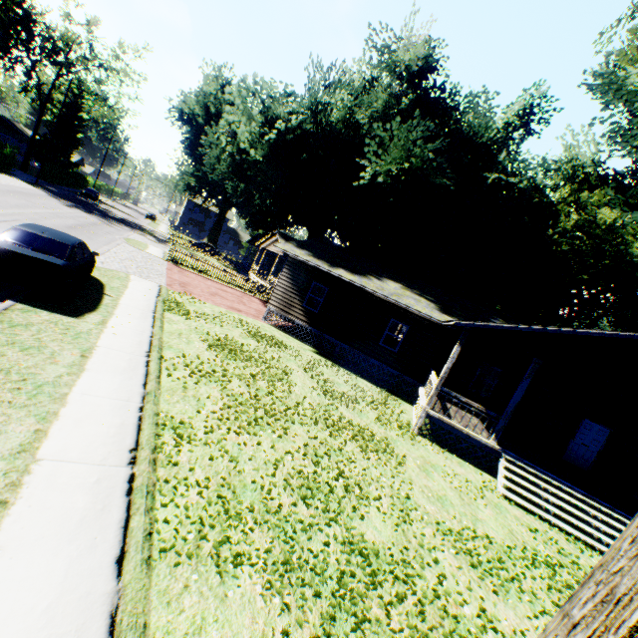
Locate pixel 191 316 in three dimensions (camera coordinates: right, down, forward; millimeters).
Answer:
(-5472, -107, 13734)

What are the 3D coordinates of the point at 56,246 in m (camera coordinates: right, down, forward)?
(-7.39, -2.03, 8.98)

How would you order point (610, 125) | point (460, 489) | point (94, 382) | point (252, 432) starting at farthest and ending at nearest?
point (610, 125) > point (460, 489) > point (252, 432) > point (94, 382)

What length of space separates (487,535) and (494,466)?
6.39 metres

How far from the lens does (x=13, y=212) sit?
17.4 metres

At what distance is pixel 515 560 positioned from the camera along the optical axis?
7012 mm

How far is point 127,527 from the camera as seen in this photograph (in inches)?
149

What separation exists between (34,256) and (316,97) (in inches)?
783

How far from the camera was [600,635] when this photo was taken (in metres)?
1.20

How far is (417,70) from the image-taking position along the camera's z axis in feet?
68.0

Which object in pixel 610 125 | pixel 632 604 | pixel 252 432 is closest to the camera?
pixel 632 604

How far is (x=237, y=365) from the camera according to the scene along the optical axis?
35.2 feet

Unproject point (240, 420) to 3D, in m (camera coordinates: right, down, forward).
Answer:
(-1.83, 2.37, 7.47)

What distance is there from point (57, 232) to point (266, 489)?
9869 millimetres

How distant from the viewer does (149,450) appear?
5.12 meters

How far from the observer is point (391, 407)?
14.3 meters

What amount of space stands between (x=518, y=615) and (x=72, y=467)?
7.48m

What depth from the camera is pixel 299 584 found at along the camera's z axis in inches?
163

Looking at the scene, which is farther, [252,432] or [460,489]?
[460,489]

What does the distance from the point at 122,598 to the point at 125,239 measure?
27.9 metres

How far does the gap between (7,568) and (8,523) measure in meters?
0.51

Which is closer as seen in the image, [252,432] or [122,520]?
[122,520]

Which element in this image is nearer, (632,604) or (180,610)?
(632,604)
